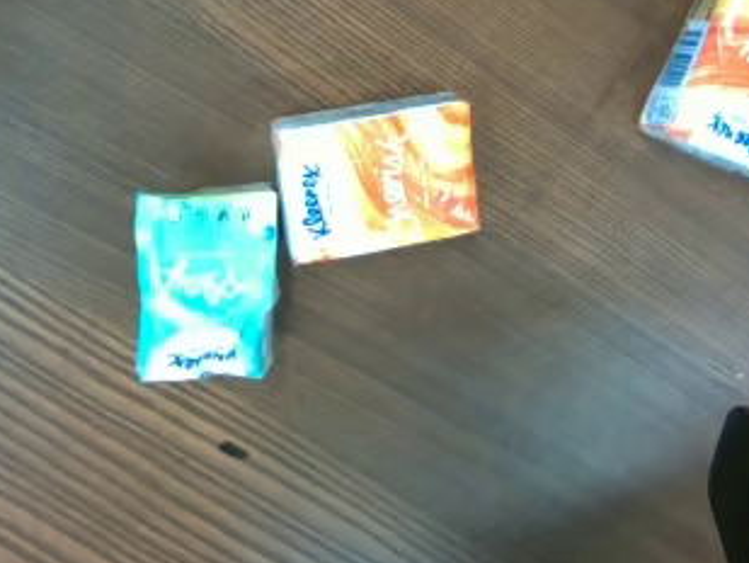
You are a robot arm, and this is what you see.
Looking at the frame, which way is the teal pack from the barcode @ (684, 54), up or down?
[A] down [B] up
[A] down
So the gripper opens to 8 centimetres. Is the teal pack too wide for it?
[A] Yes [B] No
[B] No
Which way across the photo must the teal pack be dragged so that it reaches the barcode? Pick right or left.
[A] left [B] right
[B] right
